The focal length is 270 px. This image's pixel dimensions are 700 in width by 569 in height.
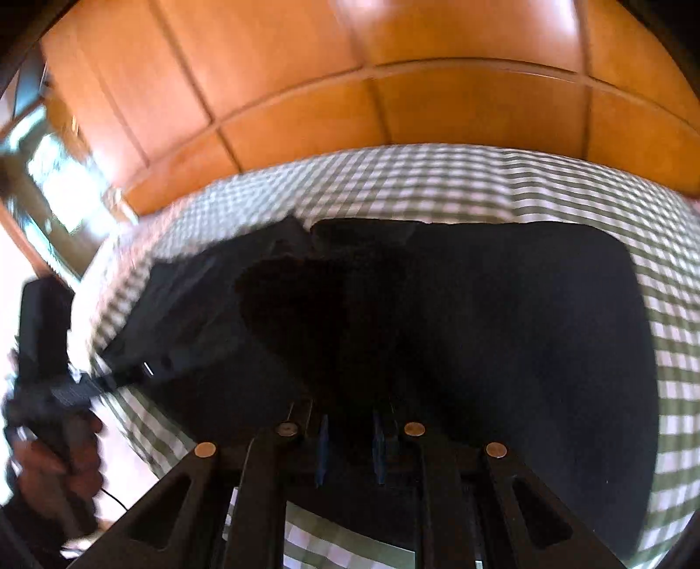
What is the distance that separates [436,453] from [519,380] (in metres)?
0.089

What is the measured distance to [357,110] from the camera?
0.393 meters

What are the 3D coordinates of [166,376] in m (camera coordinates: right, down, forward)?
(-0.187, 0.074, 0.222)

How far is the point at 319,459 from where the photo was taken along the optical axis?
69 millimetres

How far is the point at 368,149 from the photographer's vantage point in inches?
16.50

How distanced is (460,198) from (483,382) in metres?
0.220

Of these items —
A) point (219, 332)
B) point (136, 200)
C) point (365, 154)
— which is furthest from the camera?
point (136, 200)

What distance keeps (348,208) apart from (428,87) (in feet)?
0.870

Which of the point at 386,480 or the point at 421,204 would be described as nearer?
the point at 386,480

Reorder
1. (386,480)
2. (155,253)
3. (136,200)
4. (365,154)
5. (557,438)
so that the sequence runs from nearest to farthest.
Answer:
(386,480) < (557,438) < (365,154) < (155,253) < (136,200)

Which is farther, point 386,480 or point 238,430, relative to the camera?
point 238,430

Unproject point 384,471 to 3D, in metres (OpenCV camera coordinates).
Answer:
(0.010, 0.046, 0.063)

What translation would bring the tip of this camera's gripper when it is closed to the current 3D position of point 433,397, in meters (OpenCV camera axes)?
(0.045, 0.014, 0.006)

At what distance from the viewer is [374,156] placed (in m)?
0.393

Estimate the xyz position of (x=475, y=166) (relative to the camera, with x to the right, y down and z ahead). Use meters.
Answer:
(0.173, -0.189, 0.305)

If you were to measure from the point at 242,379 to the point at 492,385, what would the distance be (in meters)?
0.174

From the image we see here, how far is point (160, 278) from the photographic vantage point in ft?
1.091

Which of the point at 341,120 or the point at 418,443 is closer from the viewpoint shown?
the point at 418,443

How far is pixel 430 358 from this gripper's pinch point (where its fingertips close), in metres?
0.048

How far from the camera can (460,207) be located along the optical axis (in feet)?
0.848

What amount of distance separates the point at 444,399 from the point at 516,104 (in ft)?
1.487

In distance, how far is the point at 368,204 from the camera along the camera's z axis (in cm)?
30.8

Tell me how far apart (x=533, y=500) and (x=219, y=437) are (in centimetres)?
19.8

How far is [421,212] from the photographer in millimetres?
271

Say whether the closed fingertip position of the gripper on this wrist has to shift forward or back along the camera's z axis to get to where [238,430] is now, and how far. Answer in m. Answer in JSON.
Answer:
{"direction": "forward", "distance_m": 0.039}

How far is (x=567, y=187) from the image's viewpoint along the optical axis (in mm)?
235

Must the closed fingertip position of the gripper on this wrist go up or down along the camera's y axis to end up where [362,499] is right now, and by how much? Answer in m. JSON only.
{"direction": "down", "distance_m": 0.070}
